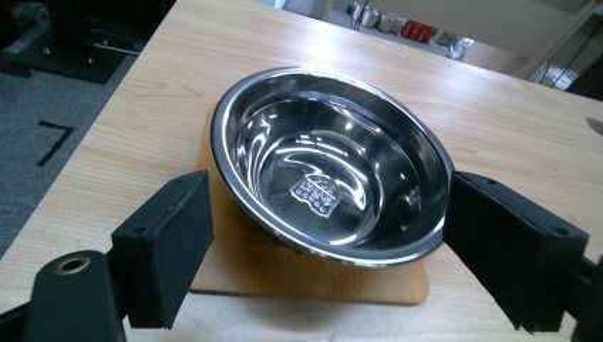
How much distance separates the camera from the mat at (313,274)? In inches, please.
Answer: about 6.4in
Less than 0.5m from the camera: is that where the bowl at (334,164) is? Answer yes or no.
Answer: yes
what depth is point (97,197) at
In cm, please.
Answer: about 16.2cm
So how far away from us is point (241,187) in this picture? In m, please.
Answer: about 0.128m
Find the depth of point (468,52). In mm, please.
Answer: about 1946mm
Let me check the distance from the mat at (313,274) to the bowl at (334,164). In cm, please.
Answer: about 7.8cm
